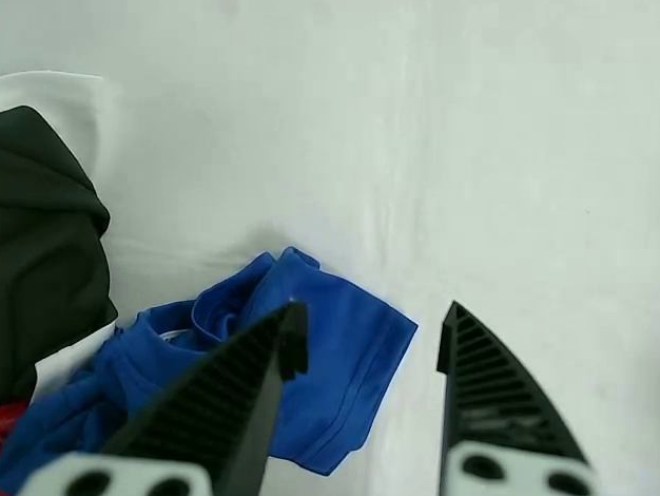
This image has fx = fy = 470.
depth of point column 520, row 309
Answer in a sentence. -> Seen from the camera, point column 520, row 309 lies at a depth of 257 millimetres.
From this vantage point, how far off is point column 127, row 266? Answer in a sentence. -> Measured from the camera, point column 127, row 266 is 286 millimetres away.
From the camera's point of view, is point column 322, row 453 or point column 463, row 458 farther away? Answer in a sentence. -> Between point column 463, row 458 and point column 322, row 453, the more distant from the lens is point column 322, row 453.
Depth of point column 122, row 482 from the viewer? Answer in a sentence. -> The distance between the lens and point column 122, row 482 is 71 millimetres.
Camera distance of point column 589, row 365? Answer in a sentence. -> From the viewpoint of this photo, point column 589, row 365 is 255 millimetres away.
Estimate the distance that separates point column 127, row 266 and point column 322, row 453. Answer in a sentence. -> Measured point to point, point column 127, row 266 and point column 322, row 453 are 157 millimetres apart.
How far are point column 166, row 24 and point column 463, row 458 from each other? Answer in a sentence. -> In the real scene, point column 166, row 24 and point column 463, row 458 are separated by 279 millimetres, point to point.
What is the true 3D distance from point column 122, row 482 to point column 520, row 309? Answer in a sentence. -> The distance from point column 122, row 482 to point column 520, row 309 is 229 millimetres.
